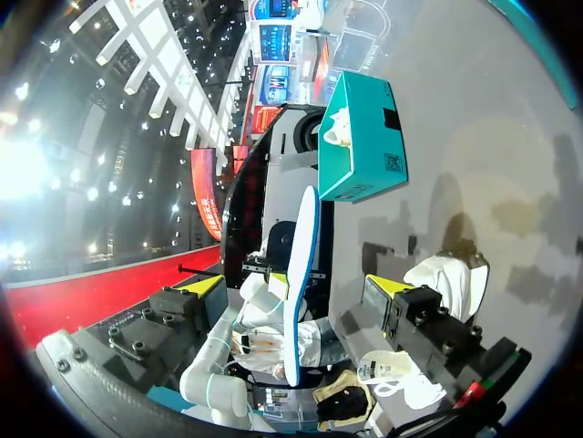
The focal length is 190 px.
(1) how far away is the spot at <267, 48> from the camera in this shot
Solution: 17.5 ft from the camera.
(2) quick check: the insole seen at <300, 283> or the spot at <147, 210> closer to cam?
Solution: The insole seen at <300, 283> is the nearer one.
(3) I want to know how far the spot at <228, 109> is from the camera.
Solution: Maybe 22.2 ft.
(4) between the spot at <282, 113> and the spot at <158, 265> which is further from camera
Solution: The spot at <158, 265> sits farther back.
(5) Distance of the insole seen at <300, 283> relative to the spot at <228, 109>?
Solution: I'd say 27.1 ft.
